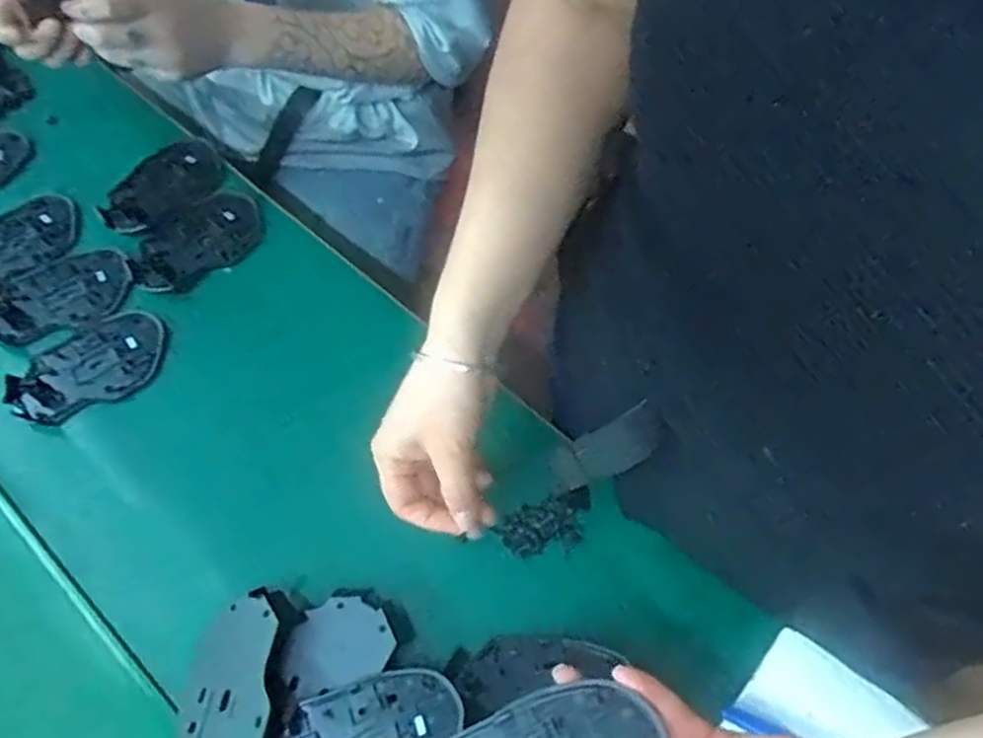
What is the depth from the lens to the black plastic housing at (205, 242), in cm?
62.4
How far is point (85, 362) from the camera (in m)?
0.561
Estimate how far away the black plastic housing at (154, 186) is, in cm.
65.1
